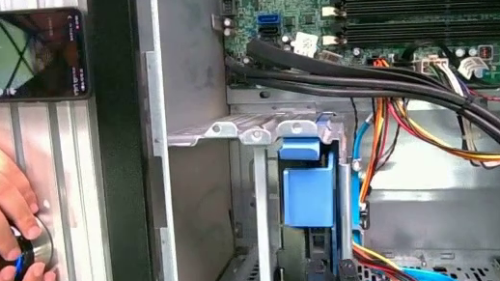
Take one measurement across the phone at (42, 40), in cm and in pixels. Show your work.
True span ≈ 7.7 cm
Endpoints: (42, 8), (44, 97)
Span in the image = √((44 - 42)² + (97 - 8)²) = 89 px
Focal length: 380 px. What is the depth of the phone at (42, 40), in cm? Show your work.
Distance from the camera = focal length · true span / span in the image = 380 · 7.7 / 89 = 32.9 cm
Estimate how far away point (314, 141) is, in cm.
16.7
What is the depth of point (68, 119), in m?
0.351
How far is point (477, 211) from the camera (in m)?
0.318
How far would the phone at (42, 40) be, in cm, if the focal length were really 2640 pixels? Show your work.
Distance from the camera = focal length · true span / span in the image = 2640 · 7.7 / 89 = 228.4 cm
